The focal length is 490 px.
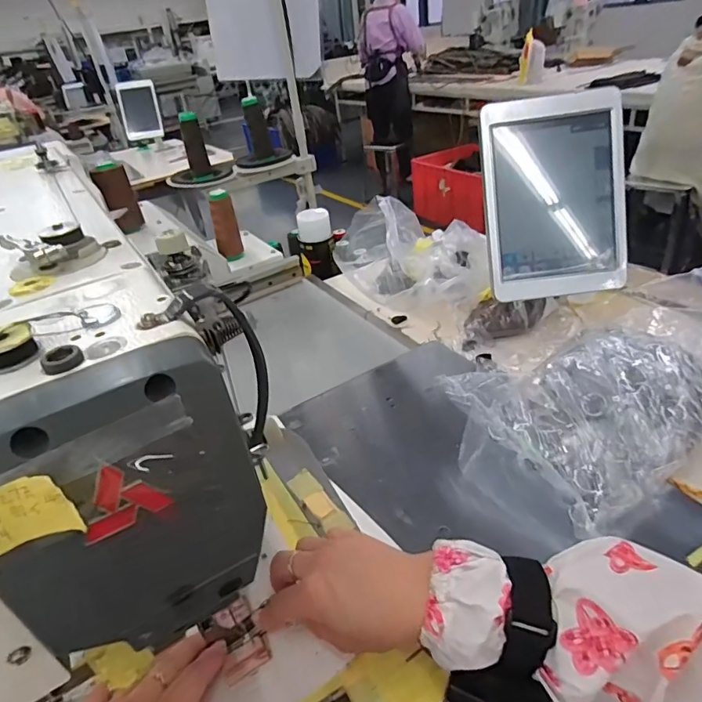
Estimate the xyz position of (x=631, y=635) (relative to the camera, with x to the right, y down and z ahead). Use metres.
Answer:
(0.142, 0.144, 0.248)

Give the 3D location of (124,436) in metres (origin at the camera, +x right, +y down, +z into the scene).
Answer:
(-0.090, 0.034, 0.193)

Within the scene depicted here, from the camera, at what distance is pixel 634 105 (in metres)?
1.79

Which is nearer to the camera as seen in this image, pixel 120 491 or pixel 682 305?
pixel 120 491

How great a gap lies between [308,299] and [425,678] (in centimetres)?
54.8

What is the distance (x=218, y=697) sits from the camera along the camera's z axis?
0.32 m

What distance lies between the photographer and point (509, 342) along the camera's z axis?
24.51 inches

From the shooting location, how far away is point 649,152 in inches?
66.10

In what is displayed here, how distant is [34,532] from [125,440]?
4.6 centimetres

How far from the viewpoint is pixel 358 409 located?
541 mm

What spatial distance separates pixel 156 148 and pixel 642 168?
189.2 centimetres

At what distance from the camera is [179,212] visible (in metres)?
2.20

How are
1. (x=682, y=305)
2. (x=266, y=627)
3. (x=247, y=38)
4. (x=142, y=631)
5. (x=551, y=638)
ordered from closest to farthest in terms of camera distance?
(x=142, y=631), (x=551, y=638), (x=266, y=627), (x=682, y=305), (x=247, y=38)

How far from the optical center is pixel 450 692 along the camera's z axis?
0.28m

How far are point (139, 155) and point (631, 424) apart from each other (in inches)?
86.73

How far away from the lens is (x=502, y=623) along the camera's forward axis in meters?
0.27

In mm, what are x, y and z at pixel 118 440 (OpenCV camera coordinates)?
(-92, 35, 192)

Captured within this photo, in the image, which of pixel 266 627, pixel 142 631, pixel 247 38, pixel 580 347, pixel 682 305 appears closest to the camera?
pixel 142 631

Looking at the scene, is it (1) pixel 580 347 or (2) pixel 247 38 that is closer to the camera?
(1) pixel 580 347

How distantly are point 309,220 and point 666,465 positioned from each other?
0.66 meters

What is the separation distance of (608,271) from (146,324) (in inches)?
18.74

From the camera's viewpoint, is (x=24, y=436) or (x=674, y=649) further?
(x=674, y=649)

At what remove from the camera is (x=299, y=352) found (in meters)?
0.65
